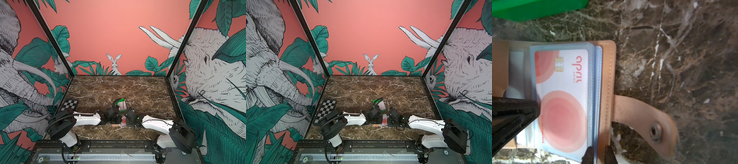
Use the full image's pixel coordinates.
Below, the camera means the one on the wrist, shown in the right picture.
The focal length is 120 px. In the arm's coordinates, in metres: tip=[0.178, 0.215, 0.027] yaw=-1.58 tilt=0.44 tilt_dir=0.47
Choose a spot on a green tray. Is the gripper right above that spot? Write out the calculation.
Green tray: pixel (523, 5)
Where the gripper would land: (598, 151)
Offset right in the picture ~ -0.047 m
Offset up in the picture ~ 0.101 m
Picture right, in the arm's axes = (cos(yaw), sin(yaw)) = (cos(-1.58), sin(-1.58)) = (-0.009, -1.000)
Picture up, in the arm's axes = (-sin(yaw), cos(yaw)) = (1.000, -0.009)
Move = offset right * picture right + offset up * picture up = -0.047 * (-0.009, -1.000) + 0.101 * (1.000, -0.009) = (0.101, 0.046) m
New position = tip + move = (0.178, 0.215) + (0.101, 0.046) = (0.279, 0.261) m
Distance to move = sqrt(0.101**2 + 0.046**2) = 0.111 m
Lined up (within 0.02 m)? 0.111 >= 0.02, so no
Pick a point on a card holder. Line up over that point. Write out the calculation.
Card holder: pixel (608, 71)
Where the gripper would land: (598, 151)
Offset right in the picture ~ 0.006 m
Offset up in the picture ~ 0.061 m
Picture right, in the arm's axes = (cos(yaw), sin(yaw)) = (cos(-1.58), sin(-1.58)) = (-0.009, -1.000)
Picture up, in the arm's axes = (-sin(yaw), cos(yaw)) = (1.000, -0.009)
Move = offset right * picture right + offset up * picture up = 0.006 * (-0.009, -1.000) + 0.061 * (1.000, -0.009) = (0.061, -0.007) m
New position = tip + move = (0.178, 0.215) + (0.061, -0.007) = (0.239, 0.208) m
Distance to move = sqrt(0.061**2 + (-0.007)**2) = 0.061 m
Lined up to begin with (within 0.02 m)? 0.061 >= 0.02, so no
